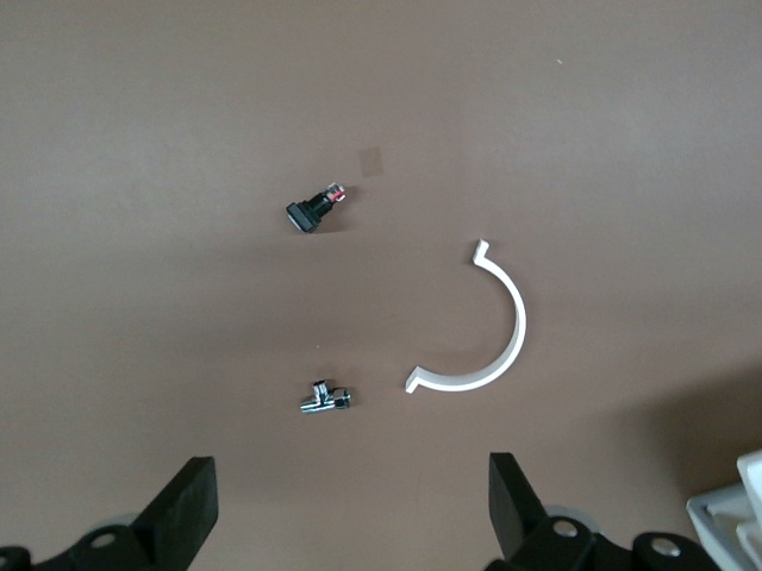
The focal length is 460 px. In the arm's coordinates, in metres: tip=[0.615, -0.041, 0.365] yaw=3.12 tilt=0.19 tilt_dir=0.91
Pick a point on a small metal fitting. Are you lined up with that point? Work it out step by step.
Small metal fitting: pixel (326, 399)
Spot straight below the gripper: (412, 268)
Gap right in the picture ≈ -0.103 m
Gap up in the picture ≈ -0.157 m
Picture right, in the arm's axes = (cos(yaw), sin(yaw)) = (cos(3.12), sin(3.12)) = (-1.000, 0.022)
Picture up, in the arm's axes = (-sin(yaw), cos(yaw)) = (-0.022, -1.000)
Move = gap right * picture right + gap up * picture up = -0.103 * (-1.000, 0.022) + (-0.157) * (-0.022, -1.000) = (0.106, 0.155) m
New position = tip + move = (0.615, -0.041) + (0.106, 0.155) = (0.721, 0.114) m
Distance to move = sqrt(0.106^2 + 0.155^2) = 0.188 m
Lined up (within 0.02 m)? 0.188 >= 0.02, so no
